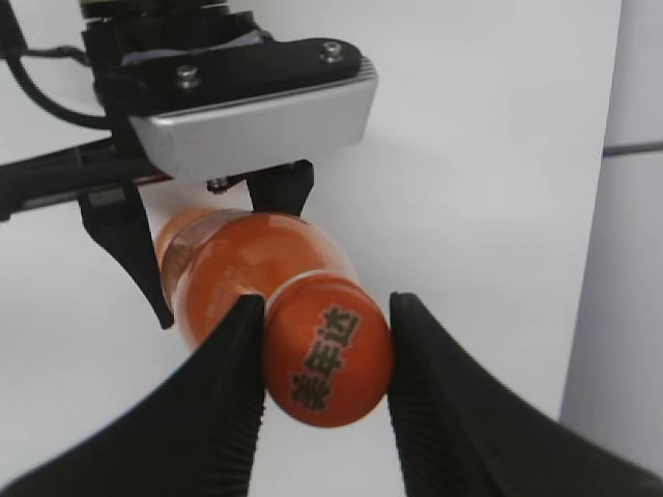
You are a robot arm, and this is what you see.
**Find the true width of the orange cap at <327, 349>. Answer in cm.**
Approx. 2.7 cm.

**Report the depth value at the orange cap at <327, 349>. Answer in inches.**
Approx. 4.1 in.

